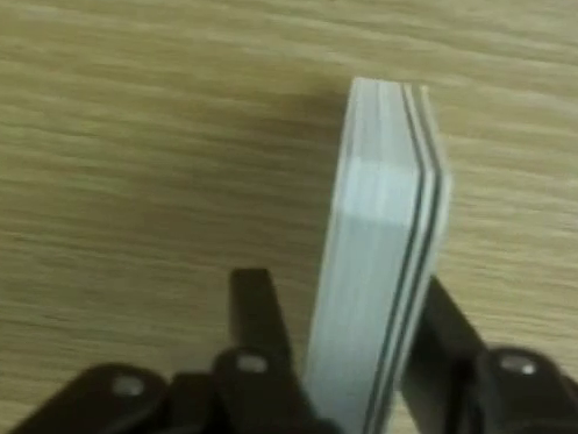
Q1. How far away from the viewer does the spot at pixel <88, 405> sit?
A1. The spot at pixel <88, 405> sits about 11.2 cm away.

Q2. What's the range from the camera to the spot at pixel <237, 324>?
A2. Close to 14.8 cm.

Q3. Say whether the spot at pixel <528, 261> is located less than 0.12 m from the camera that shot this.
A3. No.

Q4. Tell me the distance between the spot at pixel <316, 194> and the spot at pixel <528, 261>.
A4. Somewhere around 6.2 cm.

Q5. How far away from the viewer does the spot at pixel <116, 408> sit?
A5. Somewhere near 11.2 cm.

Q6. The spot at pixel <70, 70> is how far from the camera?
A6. 21.3 cm or so.

